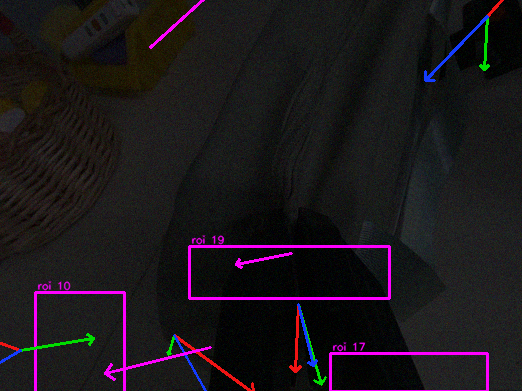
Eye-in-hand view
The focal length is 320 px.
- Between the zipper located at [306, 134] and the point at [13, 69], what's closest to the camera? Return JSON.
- {"value": "zipper located at [306, 134]"}
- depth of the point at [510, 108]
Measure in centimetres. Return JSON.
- {"value_cm": 25.6}
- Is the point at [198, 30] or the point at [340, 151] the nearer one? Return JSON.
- {"value": "point at [340, 151]"}
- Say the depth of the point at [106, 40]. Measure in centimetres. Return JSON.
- {"value_cm": 37.7}
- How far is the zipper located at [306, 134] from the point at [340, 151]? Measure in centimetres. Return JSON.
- {"value_cm": 1.3}
